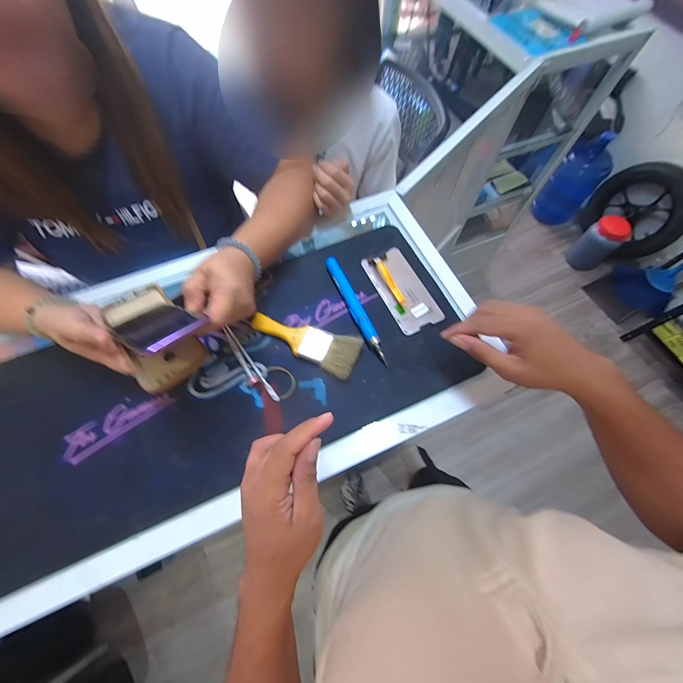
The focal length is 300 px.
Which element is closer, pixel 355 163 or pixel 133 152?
pixel 133 152

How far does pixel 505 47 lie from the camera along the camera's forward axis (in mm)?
779

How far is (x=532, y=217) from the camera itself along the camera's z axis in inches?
69.95

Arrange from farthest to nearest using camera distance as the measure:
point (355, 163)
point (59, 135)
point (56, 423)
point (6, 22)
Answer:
point (355, 163)
point (56, 423)
point (59, 135)
point (6, 22)

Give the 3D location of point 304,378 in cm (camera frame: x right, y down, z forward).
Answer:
(-5.2, 5.2, 42.1)

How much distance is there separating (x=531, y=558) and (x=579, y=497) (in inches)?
54.75

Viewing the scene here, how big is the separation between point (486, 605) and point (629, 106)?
85.91 inches

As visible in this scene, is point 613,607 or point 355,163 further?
point 355,163

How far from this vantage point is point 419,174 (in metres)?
0.562

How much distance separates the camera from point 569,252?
5.974 feet

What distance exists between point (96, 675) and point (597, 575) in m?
1.614

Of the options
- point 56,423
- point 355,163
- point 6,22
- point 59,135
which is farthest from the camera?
point 355,163

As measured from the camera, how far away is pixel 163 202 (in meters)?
0.489

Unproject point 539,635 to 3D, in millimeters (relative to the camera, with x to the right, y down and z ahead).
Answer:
(106, 158, 161)

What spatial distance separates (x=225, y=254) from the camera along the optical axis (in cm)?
36.0

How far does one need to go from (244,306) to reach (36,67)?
1.098 feet

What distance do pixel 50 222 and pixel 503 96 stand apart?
32.54 inches

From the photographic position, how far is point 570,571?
0.198 m

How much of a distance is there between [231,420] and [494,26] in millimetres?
1142

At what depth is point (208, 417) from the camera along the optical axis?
403mm

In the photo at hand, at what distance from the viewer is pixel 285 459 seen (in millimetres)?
244

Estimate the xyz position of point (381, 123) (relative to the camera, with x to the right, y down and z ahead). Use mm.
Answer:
(68, -373, 512)

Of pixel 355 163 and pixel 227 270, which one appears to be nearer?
pixel 227 270
